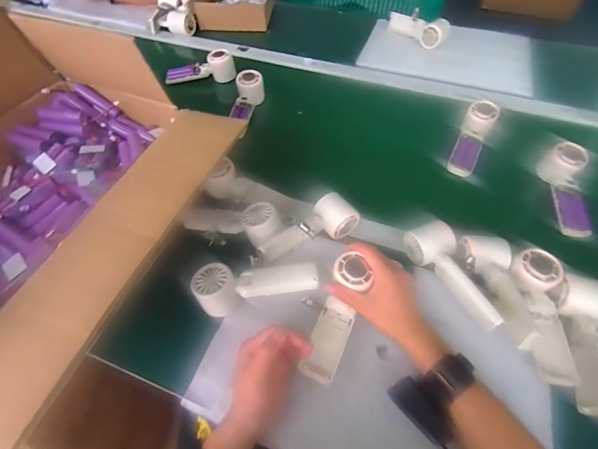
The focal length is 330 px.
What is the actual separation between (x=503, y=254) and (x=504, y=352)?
128 millimetres

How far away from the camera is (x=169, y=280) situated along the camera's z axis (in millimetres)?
516

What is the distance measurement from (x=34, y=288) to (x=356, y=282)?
34.6 centimetres

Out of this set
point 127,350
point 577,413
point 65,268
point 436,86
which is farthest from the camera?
point 436,86

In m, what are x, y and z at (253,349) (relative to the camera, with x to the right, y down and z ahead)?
(-0.049, 0.135, 0.352)

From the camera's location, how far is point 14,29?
0.446 m

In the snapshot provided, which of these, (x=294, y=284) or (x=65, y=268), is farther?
(x=294, y=284)

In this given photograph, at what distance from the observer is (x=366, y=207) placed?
33.58 inches

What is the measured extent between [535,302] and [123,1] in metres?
1.262

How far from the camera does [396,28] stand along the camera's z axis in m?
0.873

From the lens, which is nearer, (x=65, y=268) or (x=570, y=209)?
(x=65, y=268)

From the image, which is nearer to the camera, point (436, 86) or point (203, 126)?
point (203, 126)

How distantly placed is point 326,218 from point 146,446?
0.637 meters

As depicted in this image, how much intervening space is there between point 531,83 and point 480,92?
12.8 cm

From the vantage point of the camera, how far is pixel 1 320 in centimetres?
29.6

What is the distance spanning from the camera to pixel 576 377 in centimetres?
38.5

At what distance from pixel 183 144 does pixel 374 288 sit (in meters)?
0.314

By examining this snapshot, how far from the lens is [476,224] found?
0.750 metres

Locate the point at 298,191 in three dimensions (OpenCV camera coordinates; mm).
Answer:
(-2, -87, 857)

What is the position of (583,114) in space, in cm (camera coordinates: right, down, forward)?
(58.6, -22.7, 67.3)

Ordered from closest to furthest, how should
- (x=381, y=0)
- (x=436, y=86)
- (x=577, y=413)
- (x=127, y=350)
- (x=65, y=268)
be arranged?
(x=65, y=268)
(x=577, y=413)
(x=127, y=350)
(x=436, y=86)
(x=381, y=0)

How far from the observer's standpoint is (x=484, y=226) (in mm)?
741

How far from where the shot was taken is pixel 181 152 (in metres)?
0.435
